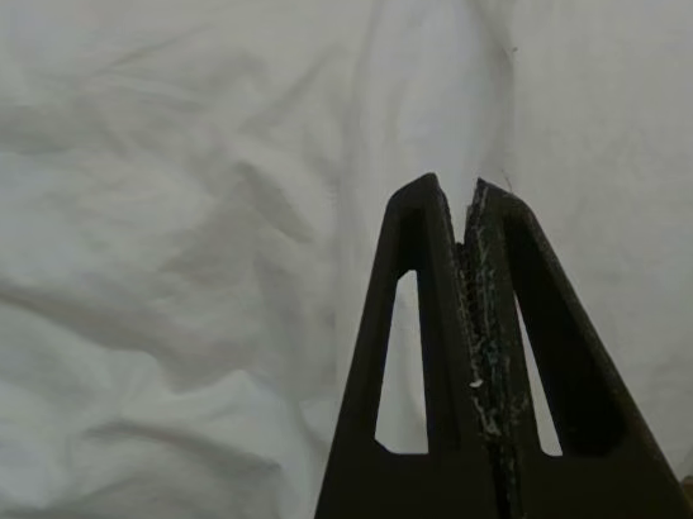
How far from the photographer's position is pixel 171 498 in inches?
18.16

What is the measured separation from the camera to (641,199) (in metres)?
0.335

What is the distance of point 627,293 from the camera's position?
0.340 metres

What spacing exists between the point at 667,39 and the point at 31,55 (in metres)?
0.315

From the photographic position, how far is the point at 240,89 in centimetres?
41.2

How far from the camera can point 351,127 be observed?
39.8 centimetres

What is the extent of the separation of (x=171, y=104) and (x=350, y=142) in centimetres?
9.5

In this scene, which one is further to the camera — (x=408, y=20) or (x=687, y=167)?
(x=408, y=20)

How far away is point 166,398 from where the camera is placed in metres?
0.440

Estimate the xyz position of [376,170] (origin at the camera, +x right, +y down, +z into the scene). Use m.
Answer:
(0.015, -0.042, 0.386)

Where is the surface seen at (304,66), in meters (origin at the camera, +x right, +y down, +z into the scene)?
(-0.021, -0.096, 0.409)

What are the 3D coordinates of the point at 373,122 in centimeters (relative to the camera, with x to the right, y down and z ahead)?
(1.3, -6.6, 39.3)

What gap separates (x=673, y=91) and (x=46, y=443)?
0.369m

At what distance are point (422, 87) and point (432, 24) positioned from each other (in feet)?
0.120

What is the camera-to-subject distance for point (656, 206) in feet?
1.096

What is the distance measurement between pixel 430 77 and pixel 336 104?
0.157 ft

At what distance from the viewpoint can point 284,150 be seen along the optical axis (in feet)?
1.338

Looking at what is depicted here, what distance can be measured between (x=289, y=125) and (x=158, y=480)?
206 mm

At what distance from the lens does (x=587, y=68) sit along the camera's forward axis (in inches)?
13.44

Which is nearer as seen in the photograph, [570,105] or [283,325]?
[570,105]
